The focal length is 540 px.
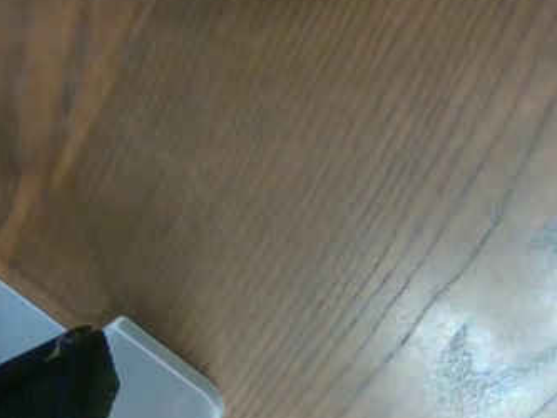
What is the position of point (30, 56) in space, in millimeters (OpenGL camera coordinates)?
(-100, 63, -236)

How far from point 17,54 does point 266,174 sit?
4.44 inches

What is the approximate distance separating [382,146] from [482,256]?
0.208 ft

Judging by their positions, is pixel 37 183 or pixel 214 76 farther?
pixel 37 183

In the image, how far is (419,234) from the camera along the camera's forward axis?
0.223 metres

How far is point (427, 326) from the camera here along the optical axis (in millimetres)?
234

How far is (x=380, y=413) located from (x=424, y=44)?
166 mm

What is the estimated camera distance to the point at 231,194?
0.235 metres

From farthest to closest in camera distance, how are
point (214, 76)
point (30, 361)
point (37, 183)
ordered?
point (37, 183) → point (214, 76) → point (30, 361)

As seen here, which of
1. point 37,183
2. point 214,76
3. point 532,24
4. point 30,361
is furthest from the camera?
point 37,183

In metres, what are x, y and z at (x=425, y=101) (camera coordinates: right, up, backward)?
(0.058, 0.043, -0.207)

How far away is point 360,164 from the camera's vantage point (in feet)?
0.720

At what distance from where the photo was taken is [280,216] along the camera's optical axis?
233 millimetres

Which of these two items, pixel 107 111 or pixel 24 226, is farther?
pixel 24 226

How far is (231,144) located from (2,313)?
0.135 metres

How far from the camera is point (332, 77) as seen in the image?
0.695 feet

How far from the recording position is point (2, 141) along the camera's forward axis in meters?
0.249

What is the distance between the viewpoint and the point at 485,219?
215 millimetres

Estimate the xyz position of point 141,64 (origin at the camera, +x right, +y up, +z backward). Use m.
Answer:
(-0.054, 0.059, -0.227)

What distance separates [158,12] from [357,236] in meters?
0.120

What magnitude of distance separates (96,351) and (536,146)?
175 mm

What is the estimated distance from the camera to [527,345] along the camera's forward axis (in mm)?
226

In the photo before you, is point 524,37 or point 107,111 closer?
point 524,37
